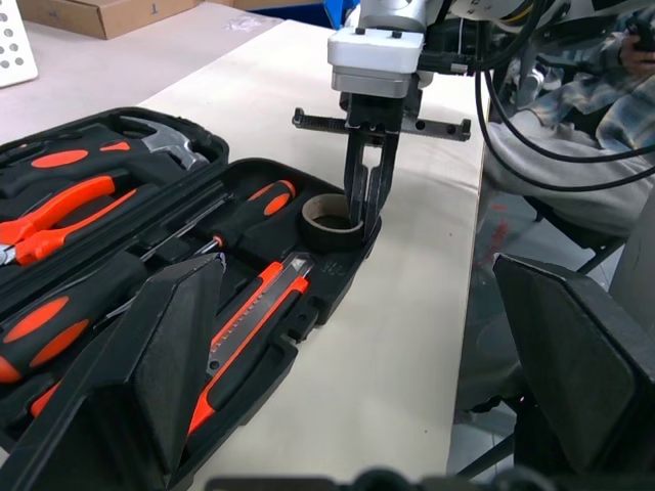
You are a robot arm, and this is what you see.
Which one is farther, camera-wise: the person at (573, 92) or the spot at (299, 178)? the person at (573, 92)
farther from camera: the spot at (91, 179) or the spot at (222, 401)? the spot at (91, 179)
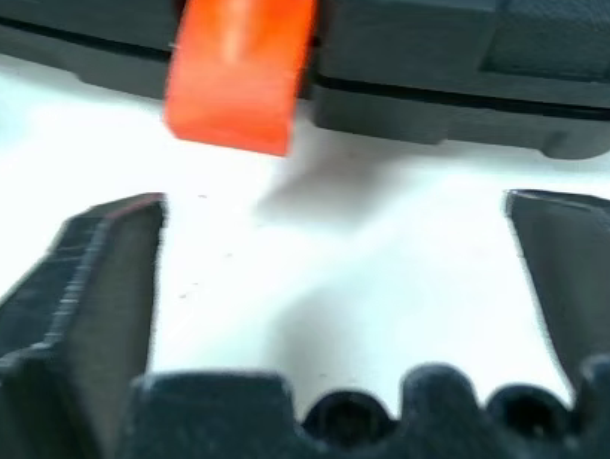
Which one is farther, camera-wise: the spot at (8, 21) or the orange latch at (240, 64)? the spot at (8, 21)
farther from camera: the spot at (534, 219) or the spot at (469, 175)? the spot at (469, 175)
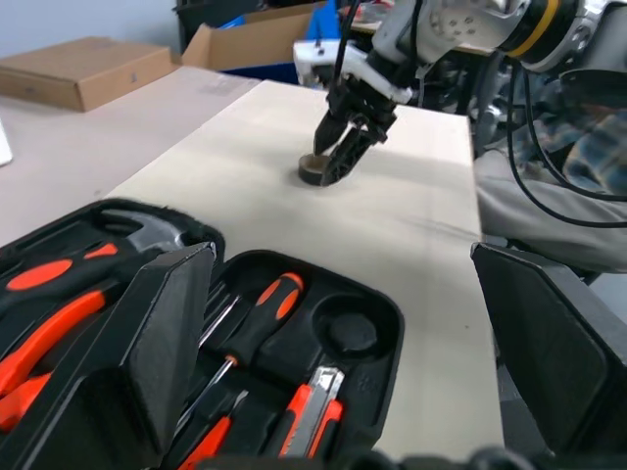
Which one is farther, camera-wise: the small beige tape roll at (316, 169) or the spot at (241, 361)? the small beige tape roll at (316, 169)
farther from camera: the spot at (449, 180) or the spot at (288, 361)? the spot at (449, 180)
